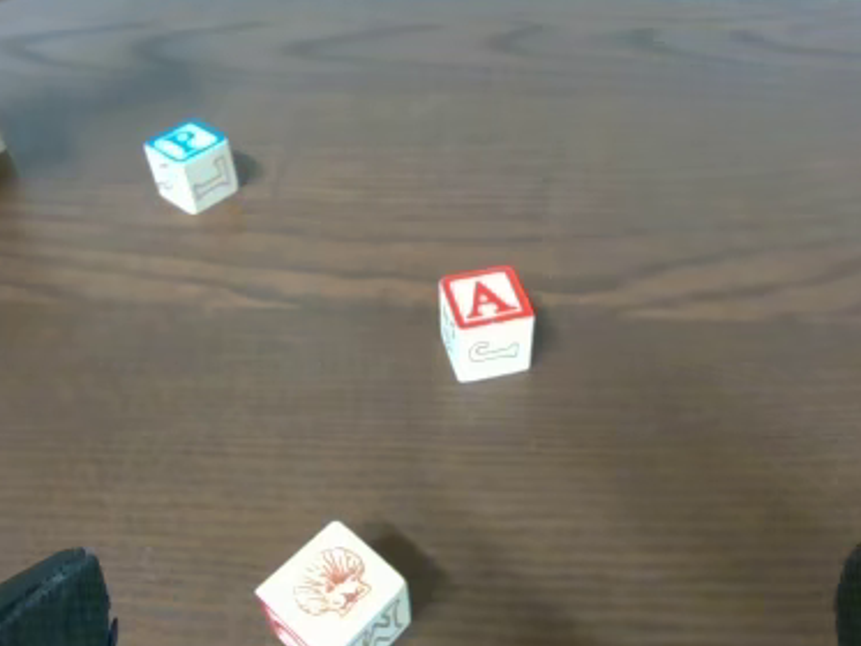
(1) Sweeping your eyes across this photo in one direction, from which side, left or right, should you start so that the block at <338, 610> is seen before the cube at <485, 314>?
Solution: Left.
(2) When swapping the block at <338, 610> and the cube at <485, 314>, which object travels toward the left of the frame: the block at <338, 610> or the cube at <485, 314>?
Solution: The cube.
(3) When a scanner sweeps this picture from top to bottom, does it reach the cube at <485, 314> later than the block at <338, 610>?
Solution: No.
